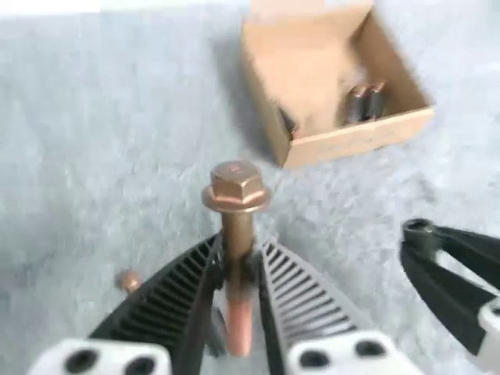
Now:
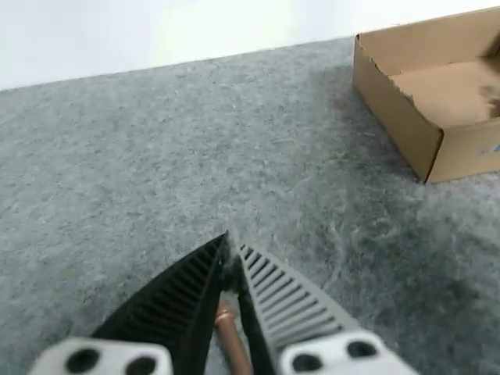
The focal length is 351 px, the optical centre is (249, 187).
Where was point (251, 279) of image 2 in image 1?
on the gripper
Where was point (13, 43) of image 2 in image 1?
out of view
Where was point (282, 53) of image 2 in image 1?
[178, 6]
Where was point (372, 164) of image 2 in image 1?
[246, 148]
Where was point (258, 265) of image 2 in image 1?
on the gripper
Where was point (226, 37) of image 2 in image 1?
out of view
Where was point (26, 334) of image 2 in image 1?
out of view
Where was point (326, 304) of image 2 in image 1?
on the gripper
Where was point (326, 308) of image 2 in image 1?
on the gripper
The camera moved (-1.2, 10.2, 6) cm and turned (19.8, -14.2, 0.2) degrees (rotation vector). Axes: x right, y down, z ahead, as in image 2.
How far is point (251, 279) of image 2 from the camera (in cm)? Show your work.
Match in image 1: it moves with the camera, so can't triangulate
Depth by eye ≈ 9.9 cm
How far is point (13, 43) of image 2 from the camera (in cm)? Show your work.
Match in image 1: out of view, so can't triangulate
Depth by eye ≈ 41.2 cm
